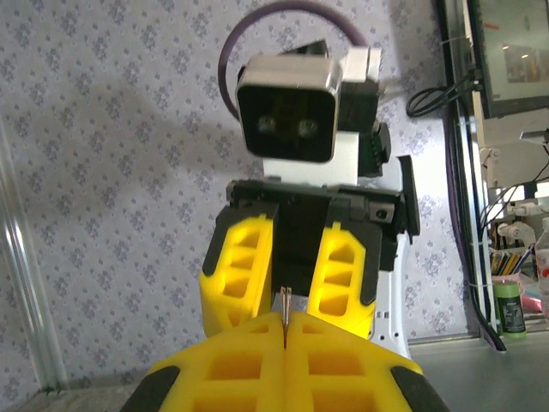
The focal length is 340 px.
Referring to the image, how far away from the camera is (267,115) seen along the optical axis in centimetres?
14.6

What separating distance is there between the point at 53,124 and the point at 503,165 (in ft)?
3.212

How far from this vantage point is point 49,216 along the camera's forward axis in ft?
2.622

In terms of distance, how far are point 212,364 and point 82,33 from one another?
0.900 m

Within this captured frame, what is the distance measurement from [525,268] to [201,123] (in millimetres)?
805

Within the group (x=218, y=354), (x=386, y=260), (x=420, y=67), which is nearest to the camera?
(x=218, y=354)

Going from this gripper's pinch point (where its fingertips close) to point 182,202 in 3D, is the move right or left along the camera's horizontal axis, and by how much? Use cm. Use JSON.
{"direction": "left", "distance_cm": 22.0}

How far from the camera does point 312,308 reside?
0.420ft

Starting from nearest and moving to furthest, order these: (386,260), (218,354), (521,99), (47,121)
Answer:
(218,354), (386,260), (521,99), (47,121)

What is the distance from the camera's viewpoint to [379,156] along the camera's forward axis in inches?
11.63

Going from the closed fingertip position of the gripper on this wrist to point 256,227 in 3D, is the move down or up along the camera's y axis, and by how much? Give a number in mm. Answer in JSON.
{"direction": "up", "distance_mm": 25}

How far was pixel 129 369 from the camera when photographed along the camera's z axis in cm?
82.9

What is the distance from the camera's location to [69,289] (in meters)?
0.817

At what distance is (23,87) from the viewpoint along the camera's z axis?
769 millimetres

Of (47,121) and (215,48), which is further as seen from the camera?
(47,121)

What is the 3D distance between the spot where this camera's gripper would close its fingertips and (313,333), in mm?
18

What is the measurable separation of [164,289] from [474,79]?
0.749 metres

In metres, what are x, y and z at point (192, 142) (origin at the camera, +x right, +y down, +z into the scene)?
(-0.191, -0.143, 0.746)

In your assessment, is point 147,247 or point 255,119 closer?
point 255,119

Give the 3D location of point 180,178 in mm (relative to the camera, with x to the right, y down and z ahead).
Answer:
(-221, -64, 759)

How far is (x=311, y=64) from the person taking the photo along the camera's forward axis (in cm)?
13.6

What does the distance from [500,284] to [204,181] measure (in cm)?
65.4

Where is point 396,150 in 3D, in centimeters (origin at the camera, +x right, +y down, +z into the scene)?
(24.5, -11.6, 69.7)

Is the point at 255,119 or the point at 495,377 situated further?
the point at 495,377

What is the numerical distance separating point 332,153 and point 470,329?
742mm

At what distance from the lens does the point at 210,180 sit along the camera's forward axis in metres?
0.752

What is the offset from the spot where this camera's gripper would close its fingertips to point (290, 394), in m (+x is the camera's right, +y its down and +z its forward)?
(0.001, -0.003, -0.037)
